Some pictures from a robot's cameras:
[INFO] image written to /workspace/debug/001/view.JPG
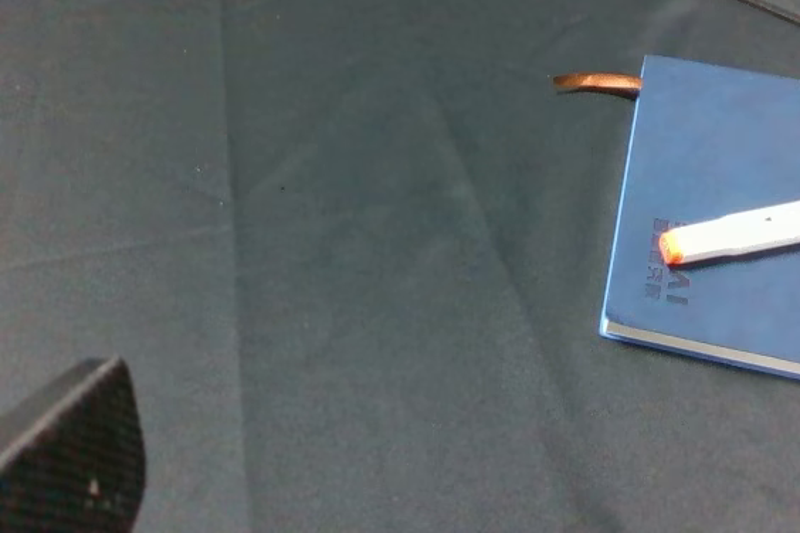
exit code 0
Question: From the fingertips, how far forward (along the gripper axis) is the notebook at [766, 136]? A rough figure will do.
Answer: roughly 28cm

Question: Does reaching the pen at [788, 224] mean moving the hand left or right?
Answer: right

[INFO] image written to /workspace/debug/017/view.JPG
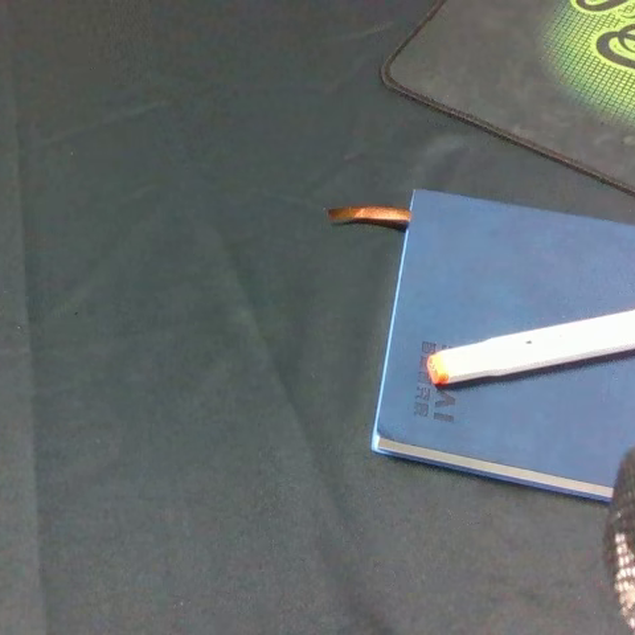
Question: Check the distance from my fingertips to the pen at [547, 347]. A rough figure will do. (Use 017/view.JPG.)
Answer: roughly 28cm

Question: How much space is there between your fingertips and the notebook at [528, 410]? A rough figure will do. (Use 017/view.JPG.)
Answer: roughly 27cm

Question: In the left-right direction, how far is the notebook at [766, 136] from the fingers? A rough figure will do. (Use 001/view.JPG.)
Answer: right by 14cm

